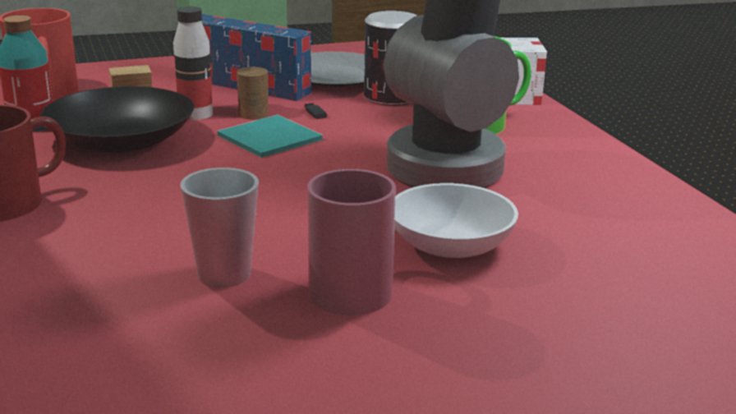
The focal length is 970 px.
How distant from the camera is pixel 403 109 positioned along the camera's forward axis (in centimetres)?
127.0

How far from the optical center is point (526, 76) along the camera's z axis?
3.999ft

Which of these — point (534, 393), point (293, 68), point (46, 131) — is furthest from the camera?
point (293, 68)

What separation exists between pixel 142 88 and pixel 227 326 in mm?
520

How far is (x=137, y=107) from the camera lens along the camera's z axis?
1.21 m

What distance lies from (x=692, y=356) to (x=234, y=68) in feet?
2.52

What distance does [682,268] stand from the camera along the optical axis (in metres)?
0.89

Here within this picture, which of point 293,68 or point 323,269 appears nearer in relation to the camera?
point 323,269

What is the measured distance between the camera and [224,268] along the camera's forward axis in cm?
83.4

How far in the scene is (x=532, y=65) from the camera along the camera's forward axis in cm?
127.1

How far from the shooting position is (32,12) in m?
1.27

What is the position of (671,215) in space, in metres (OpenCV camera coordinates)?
(0.310, 0.009, 0.993)

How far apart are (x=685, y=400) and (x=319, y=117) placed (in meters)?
0.65

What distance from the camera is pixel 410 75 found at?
1018mm

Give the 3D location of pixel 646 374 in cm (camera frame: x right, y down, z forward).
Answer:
(21.2, 12.7, 73.9)

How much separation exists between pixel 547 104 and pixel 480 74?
32.8 centimetres

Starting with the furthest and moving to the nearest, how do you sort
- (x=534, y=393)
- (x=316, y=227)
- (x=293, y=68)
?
(x=293, y=68)
(x=316, y=227)
(x=534, y=393)

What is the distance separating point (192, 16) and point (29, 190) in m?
0.32

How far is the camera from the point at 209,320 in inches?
31.34

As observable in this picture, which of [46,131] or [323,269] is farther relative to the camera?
[46,131]

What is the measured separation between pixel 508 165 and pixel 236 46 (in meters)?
0.42

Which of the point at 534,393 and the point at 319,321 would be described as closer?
the point at 534,393

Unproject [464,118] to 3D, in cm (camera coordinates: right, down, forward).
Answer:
(10.0, -9.1, 100.4)
